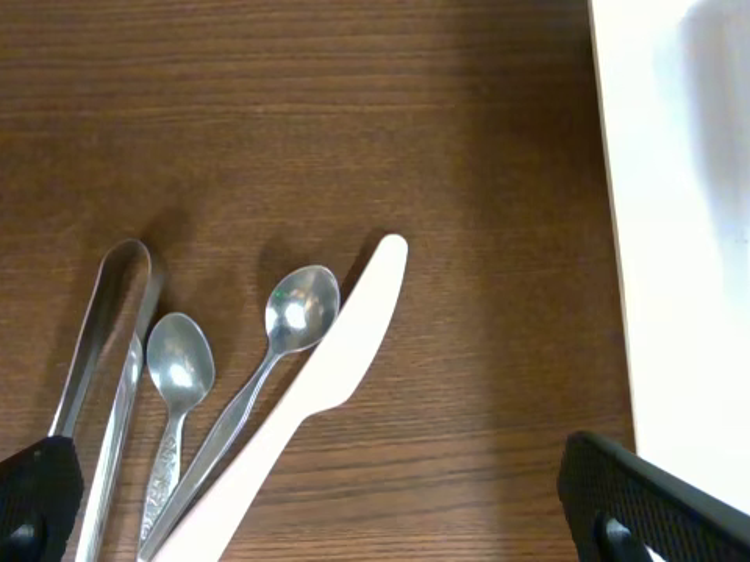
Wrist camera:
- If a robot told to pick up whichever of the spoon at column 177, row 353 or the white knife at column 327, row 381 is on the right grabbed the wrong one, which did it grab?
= the spoon
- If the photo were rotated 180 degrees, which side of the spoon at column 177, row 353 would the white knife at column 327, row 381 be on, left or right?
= left
